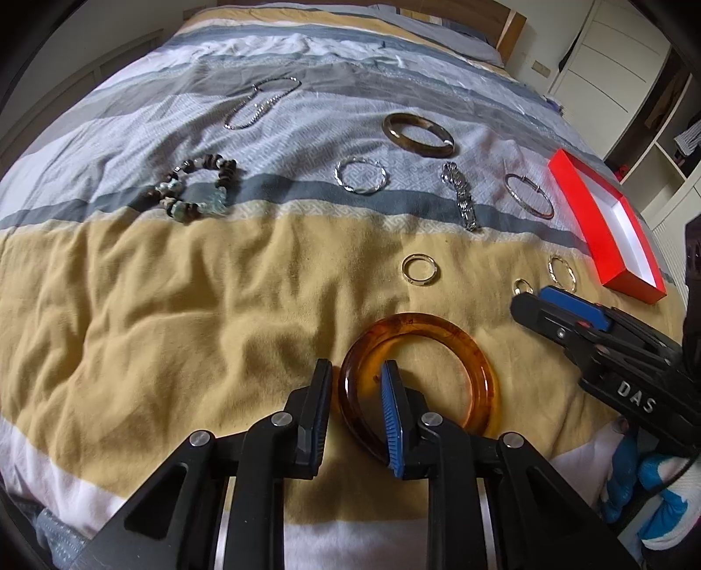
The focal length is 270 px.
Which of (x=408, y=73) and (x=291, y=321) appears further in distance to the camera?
(x=408, y=73)

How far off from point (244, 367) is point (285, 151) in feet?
0.52

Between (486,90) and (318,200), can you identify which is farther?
(486,90)

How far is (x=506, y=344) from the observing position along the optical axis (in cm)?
13.5

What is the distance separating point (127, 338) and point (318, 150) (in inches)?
7.20

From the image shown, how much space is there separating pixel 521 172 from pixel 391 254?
0.24 m

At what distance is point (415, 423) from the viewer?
0.07 m

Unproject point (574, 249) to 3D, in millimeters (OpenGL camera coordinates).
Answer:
(227, 51, -211)

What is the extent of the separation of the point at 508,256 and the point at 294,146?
0.600ft

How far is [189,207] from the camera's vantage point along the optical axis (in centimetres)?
13.9

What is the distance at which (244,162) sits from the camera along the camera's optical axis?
168 millimetres

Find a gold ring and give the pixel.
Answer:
(419,270)

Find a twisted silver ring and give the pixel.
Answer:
(360, 176)

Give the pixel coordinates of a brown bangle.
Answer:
[419,134]

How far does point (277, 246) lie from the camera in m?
0.14

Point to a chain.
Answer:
(259, 103)

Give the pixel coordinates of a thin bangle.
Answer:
(528, 195)

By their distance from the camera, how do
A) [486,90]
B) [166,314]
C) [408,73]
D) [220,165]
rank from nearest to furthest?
[166,314], [220,165], [408,73], [486,90]

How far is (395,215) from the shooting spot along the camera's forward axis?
6.70 inches

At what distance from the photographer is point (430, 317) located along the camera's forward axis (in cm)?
13.1

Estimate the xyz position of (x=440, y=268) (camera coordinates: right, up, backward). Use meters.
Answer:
(0.050, 0.018, -0.154)

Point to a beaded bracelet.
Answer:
(193, 189)

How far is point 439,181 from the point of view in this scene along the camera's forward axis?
198 millimetres
